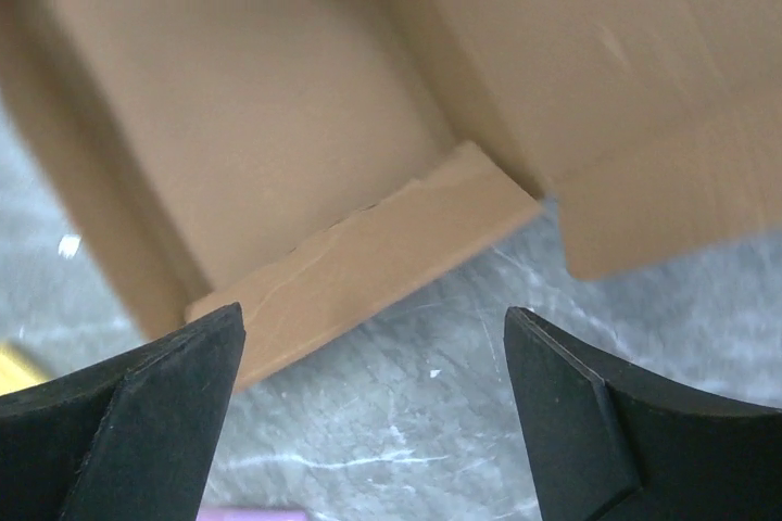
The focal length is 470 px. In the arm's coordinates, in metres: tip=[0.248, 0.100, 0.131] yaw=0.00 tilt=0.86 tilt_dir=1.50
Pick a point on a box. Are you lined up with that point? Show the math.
Box: at (279, 141)
Going straight down, the gripper lands at: (368, 297)
Gap right in the image ≈ -0.048 m
Gap up in the image ≈ 0.083 m
Image right, in the arm's axes = (cos(yaw), sin(yaw)) = (cos(0.00), sin(0.00)) = (1.000, 0.000)
Image up, in the arm's axes = (-sin(yaw), cos(yaw)) = (0.000, 1.000)
Move = gap right × image right + gap up × image up = -0.048 × (1.000, 0.000) + 0.083 × (0.000, 1.000) = (-0.048, 0.083) m
New position = tip + move = (0.248, 0.100) + (-0.048, 0.083) = (0.200, 0.183) m
Length of the move = √((-0.048)² + 0.083²) = 0.096 m
Lined up (within 0.02 m)? 0.096 ≥ 0.02, so no
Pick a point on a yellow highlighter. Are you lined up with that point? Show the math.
Yellow highlighter: at (1, 373)
Going straight down, the gripper lands at: (368, 297)
Gap right in the image ≈ -0.194 m
Gap up in the image ≈ -0.045 m
Image right, in the arm's axes = (cos(yaw), sin(yaw)) = (cos(0.00), sin(0.00)) = (1.000, 0.000)
Image up, in the arm's axes = (-sin(yaw), cos(yaw)) = (0.000, 1.000)
Move = gap right × image right + gap up × image up = -0.194 × (1.000, 0.000) + (-0.045) × (0.000, 1.000) = (-0.194, -0.045) m
New position = tip + move = (0.248, 0.100) + (-0.194, -0.045) = (0.054, 0.055) m
Length of the move = √((-0.194)² + (-0.045)²) = 0.199 m
Lined up (within 0.02 m)? 0.199 ≥ 0.02, so no
